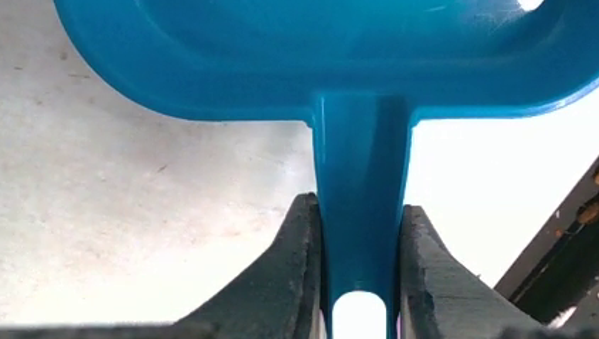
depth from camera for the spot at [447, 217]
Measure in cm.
The spot at [447, 217] sits about 18.5 cm away.
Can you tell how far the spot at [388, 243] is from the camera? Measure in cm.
Estimated at 12.4 cm.
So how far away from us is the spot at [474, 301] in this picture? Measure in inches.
It's 3.3 in away.
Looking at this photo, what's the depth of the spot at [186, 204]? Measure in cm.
Around 18.6 cm.
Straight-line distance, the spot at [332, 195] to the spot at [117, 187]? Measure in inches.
Best guess: 3.3 in.
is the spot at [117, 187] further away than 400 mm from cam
No.
